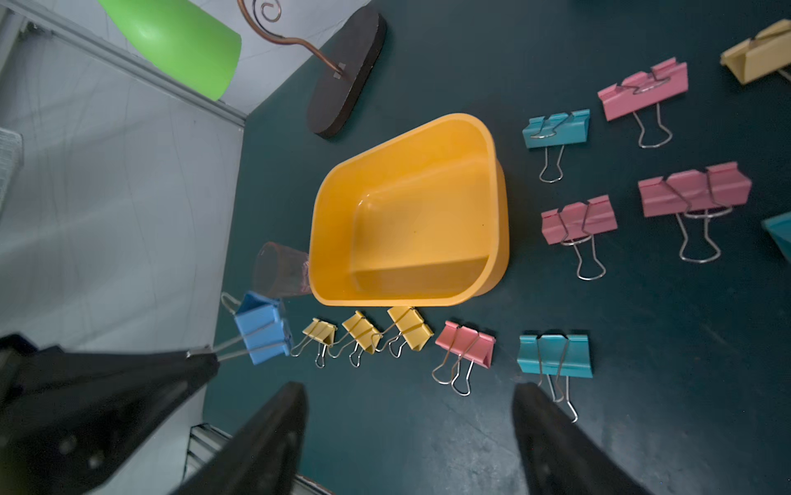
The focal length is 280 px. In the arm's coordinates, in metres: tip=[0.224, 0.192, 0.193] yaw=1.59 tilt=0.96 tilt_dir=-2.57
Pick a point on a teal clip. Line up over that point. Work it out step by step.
Teal clip: pixel (555, 356)
Going straight down, the gripper lands at: (533, 364)
Offset right in the picture ≈ 0.016 m
Offset up in the picture ≈ 0.007 m
Picture right, in the arm's axes = (cos(yaw), sin(yaw)) = (cos(1.59), sin(1.59)) = (-0.019, 1.000)
Picture up, in the arm's axes = (-sin(yaw), cos(yaw)) = (-1.000, -0.019)
Move = offset right × picture right + offset up × picture up = 0.016 × (-0.019, 1.000) + 0.007 × (-1.000, -0.019) = (-0.007, 0.016) m
New position = tip + move = (0.224, 0.192) + (-0.007, 0.016) = (0.217, 0.208) m
Length of the move = √((-0.007)² + 0.016²) = 0.017 m
Lined up before the move (within 0.02 m)? 0.017 < 0.02, so yes
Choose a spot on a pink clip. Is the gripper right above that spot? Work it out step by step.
Pink clip: pixel (467, 343)
Going straight down, the gripper lands at: (533, 364)
Offset right in the picture ≈ -0.059 m
Offset up in the picture ≈ 0.014 m
Picture right, in the arm's axes = (cos(yaw), sin(yaw)) = (cos(1.59), sin(1.59)) = (-0.019, 1.000)
Picture up, in the arm's axes = (-sin(yaw), cos(yaw)) = (-1.000, -0.019)
Move = offset right × picture right + offset up × picture up = -0.059 × (-0.019, 1.000) + 0.014 × (-1.000, -0.019) = (-0.013, -0.059) m
New position = tip + move = (0.224, 0.192) + (-0.013, -0.059) = (0.211, 0.133) m
Length of the move = √((-0.013)² + (-0.059)²) = 0.060 m
Lined up (within 0.02 m)? 0.060 ≥ 0.02, so no
